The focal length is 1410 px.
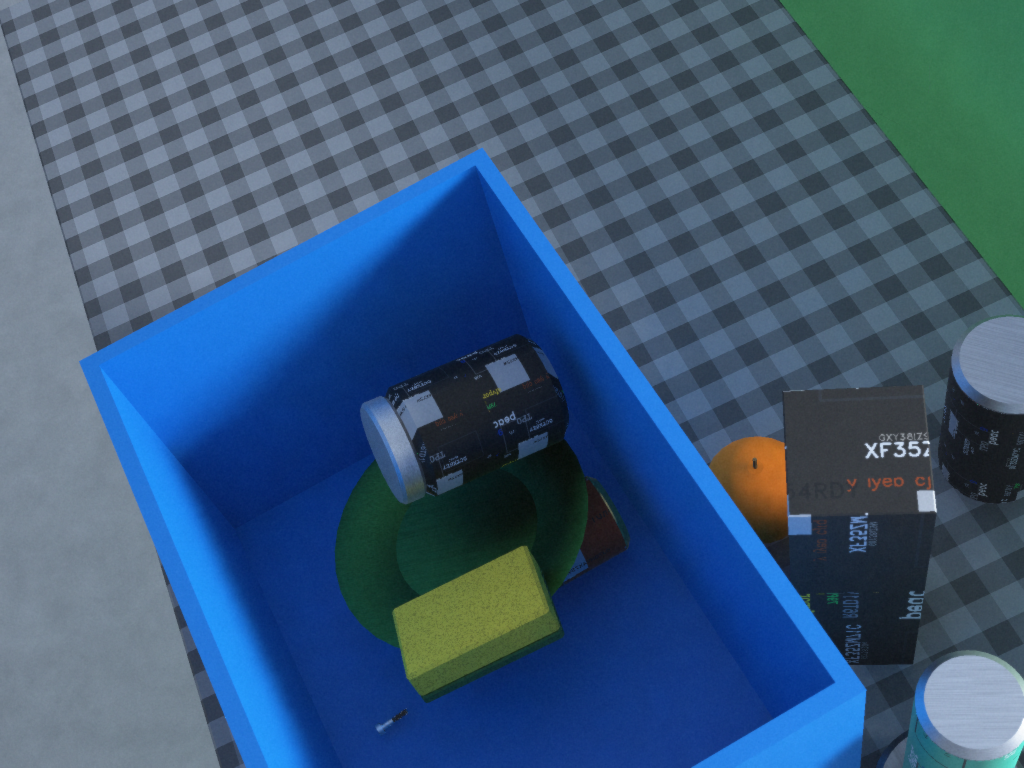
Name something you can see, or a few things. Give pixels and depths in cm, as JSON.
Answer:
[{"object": "box", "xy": [861, 515], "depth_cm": 67.2}, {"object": "jar", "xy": [466, 418], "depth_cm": 80.4}]

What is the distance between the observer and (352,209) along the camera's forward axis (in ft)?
3.628

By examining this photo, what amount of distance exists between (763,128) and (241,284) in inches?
18.04

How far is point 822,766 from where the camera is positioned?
2.238ft

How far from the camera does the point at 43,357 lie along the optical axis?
91.19 inches

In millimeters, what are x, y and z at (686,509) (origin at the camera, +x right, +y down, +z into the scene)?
(92, 66, 748)

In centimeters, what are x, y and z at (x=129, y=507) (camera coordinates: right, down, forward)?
(-57.8, 18.7, 213.5)

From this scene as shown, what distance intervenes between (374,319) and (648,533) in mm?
224

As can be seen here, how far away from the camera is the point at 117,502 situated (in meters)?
2.143

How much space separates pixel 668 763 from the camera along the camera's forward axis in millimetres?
835

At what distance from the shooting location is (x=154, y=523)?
73.0 centimetres

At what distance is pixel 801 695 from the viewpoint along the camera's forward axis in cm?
71.4

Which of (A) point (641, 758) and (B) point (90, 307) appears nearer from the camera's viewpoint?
(A) point (641, 758)

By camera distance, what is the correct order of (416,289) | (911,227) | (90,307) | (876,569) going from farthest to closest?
(90,307) > (911,227) > (416,289) > (876,569)

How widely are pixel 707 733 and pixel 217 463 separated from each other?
35.1cm

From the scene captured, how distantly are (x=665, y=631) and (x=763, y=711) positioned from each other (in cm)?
7.8

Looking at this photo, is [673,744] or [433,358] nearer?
[673,744]

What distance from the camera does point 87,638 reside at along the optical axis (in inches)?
80.04
